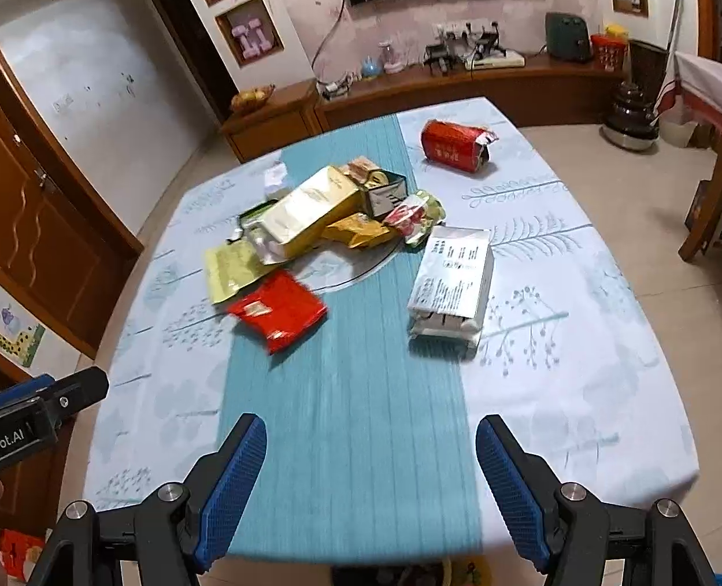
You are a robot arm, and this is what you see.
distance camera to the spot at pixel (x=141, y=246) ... 2.232 metres.
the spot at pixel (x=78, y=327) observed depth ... 1.715 metres.
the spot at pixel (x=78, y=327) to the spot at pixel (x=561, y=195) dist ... 2.439 metres.
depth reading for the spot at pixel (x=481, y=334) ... 0.306 metres.
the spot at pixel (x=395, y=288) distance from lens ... 0.368 metres.
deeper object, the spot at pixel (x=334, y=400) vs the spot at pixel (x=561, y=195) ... The spot at pixel (x=561, y=195).
